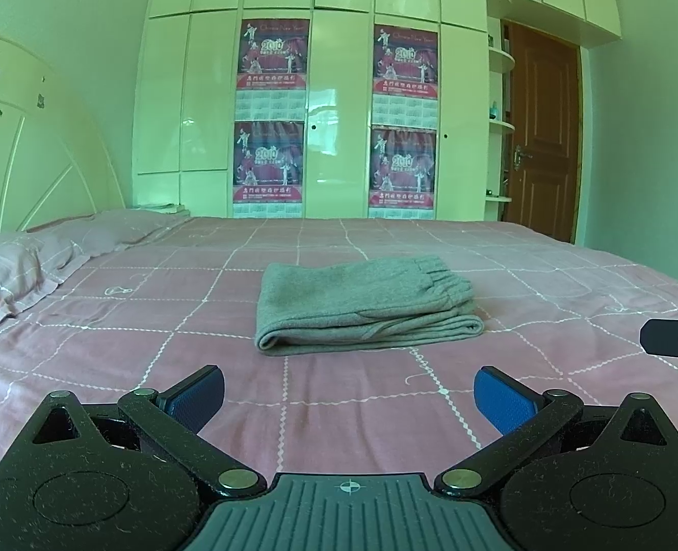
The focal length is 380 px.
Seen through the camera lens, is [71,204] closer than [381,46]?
Yes

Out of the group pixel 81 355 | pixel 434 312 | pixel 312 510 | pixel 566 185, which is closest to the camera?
pixel 312 510

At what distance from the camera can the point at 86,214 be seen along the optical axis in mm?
1320

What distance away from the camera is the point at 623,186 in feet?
7.432

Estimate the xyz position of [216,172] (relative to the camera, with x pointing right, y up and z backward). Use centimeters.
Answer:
(-65.9, 55.7, -194.3)

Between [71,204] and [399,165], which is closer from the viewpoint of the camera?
[71,204]

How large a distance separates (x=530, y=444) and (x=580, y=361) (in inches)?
15.51

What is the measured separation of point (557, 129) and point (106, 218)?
9.937ft

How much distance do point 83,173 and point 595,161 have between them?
3.457 m

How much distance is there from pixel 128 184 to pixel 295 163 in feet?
3.074

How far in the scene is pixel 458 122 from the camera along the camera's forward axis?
6.643 feet

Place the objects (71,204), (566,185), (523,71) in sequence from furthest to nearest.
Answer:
1. (566,185)
2. (523,71)
3. (71,204)

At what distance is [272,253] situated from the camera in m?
0.858

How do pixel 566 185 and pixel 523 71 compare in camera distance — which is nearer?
pixel 523 71

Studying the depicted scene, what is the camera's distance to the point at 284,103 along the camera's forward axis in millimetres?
1888

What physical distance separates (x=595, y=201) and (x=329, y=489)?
133.64 inches

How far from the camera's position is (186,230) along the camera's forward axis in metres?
1.212

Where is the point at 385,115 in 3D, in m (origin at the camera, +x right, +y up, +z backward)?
(0.249, 0.882, -1.973)

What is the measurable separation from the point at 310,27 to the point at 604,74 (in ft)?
7.658

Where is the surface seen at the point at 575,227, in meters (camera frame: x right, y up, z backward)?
(1.991, 0.411, -2.781)

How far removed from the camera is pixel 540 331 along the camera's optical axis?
18.34 inches

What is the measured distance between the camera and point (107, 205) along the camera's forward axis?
1516mm

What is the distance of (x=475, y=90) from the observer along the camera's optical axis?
1.977 metres
